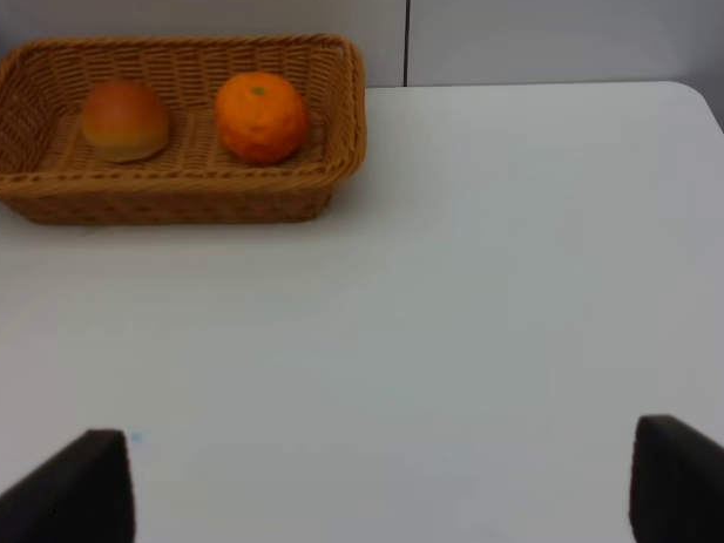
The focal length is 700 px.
Comparing the spot at pixel (40,528) with the spot at pixel (200,422), the nearer to the camera is the spot at pixel (40,528).
Comparing the spot at pixel (277,337) with the spot at pixel (224,155), the nearer to the camera is the spot at pixel (277,337).
The spot at pixel (513,404) sits 42.8 cm from the camera.
The camera's distance to the spot at pixel (53,323) comes out to 48.3 cm.
A straight line from the spot at pixel (513,404) to the spot at pixel (643,351) would be 9.5 cm long.
In camera coordinates, the spot at pixel (643,351) has a depth of 45.2 cm.
